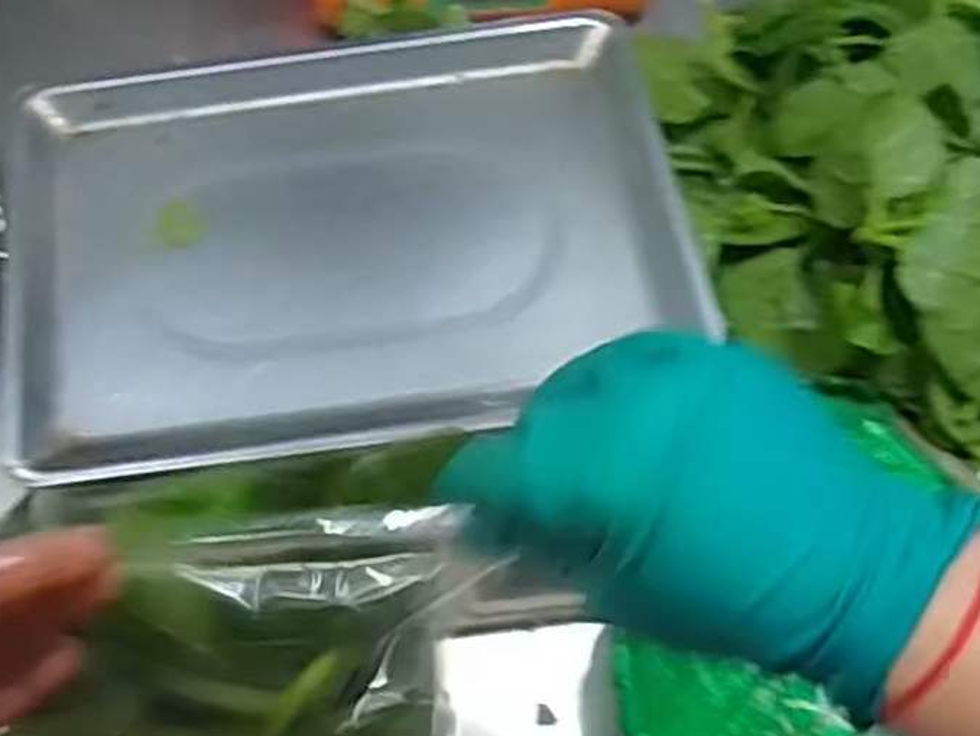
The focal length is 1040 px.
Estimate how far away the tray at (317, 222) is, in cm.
53.7
